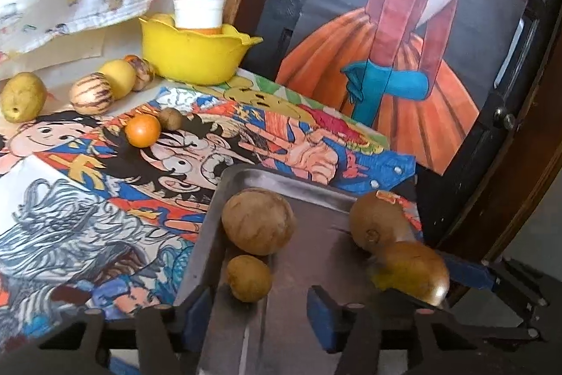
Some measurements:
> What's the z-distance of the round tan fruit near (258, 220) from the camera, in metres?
0.21 m
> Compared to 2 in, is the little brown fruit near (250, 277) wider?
No
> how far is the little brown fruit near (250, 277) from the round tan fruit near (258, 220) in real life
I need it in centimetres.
4 cm
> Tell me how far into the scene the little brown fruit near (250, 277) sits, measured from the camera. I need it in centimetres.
19 cm
